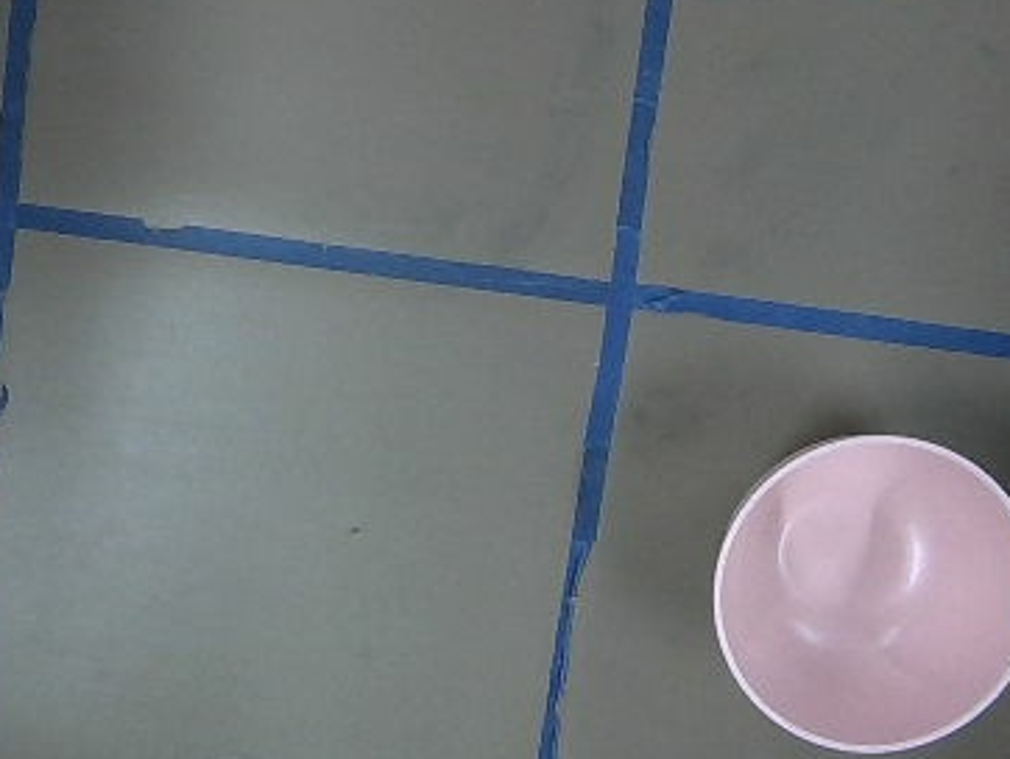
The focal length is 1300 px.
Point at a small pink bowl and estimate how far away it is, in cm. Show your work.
Position in the image: (874, 604)
Edges: (876, 436), (876, 752)
Size in the image = 752 - 436 = 316 px
True size ≈ 11.8 cm
Distance from the camera = focal length * true size / size in the image = 1300 * 11.8 / 316 = 48.5 cm
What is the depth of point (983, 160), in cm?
50.8
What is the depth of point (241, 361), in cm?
51.6
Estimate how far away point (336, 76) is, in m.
0.501
